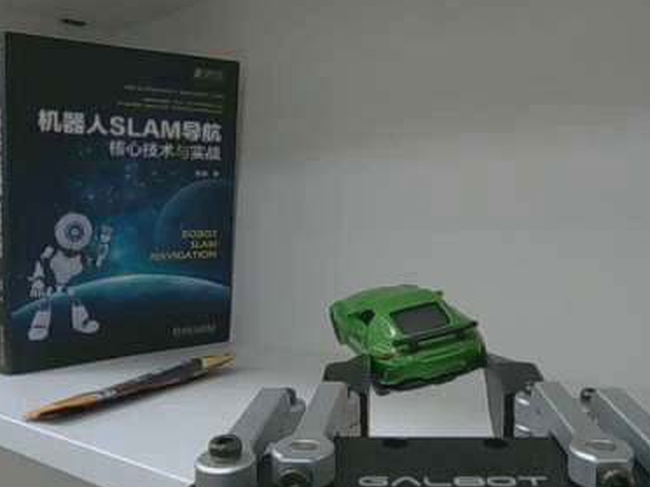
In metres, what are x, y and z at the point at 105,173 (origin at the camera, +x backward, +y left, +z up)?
(-0.573, 0.177, 0.057)

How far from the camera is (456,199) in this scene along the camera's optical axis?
18.59 inches

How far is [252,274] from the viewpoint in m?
0.63

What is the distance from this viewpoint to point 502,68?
442 millimetres

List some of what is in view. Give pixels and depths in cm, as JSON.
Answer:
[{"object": "tiny green toy car", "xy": [407, 334], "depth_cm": 21.4}]

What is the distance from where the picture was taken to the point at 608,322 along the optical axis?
400mm

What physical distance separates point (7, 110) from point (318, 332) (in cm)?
29.2

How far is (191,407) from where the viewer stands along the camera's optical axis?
419 mm

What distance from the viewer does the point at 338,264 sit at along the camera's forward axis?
1.821ft

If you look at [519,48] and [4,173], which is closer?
[519,48]

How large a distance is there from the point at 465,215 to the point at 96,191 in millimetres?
300

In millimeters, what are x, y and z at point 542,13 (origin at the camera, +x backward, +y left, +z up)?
(-419, -139, 147)

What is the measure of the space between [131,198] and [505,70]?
32.5 cm

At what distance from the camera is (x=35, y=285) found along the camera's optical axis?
1.798 ft

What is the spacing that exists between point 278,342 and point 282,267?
0.07 m

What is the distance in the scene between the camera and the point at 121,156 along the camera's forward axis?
57.9 centimetres

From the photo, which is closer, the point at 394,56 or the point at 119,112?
the point at 394,56

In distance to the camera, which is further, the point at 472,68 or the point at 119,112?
the point at 119,112
